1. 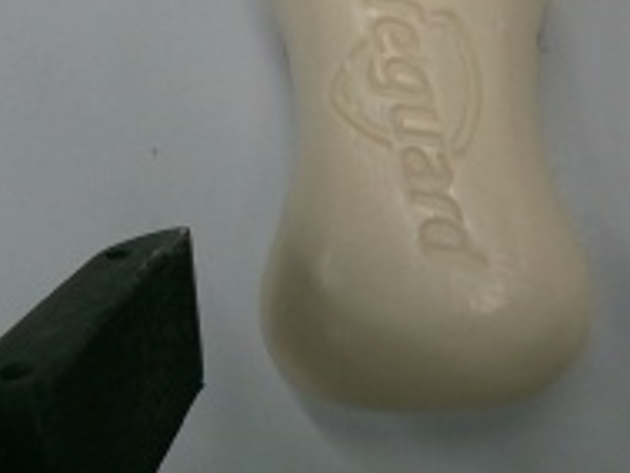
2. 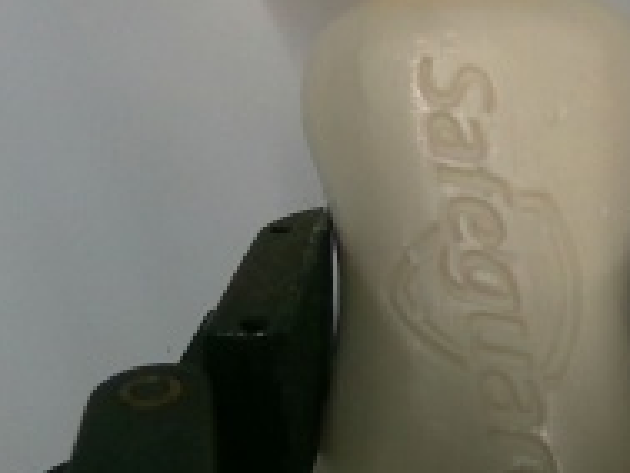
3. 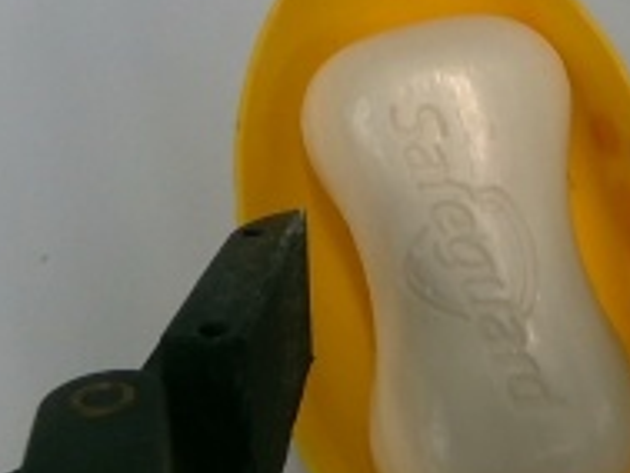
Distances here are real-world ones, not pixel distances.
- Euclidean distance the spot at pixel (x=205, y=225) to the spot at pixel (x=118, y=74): 4.5 cm
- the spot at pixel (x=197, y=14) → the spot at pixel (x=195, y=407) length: 13.9 cm
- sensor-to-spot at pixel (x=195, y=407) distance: 7.1 cm
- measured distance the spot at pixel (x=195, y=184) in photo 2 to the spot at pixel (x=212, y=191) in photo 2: 0.4 cm
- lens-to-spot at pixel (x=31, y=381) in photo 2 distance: 16.8 cm
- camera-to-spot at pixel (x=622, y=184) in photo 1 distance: 12.4 cm
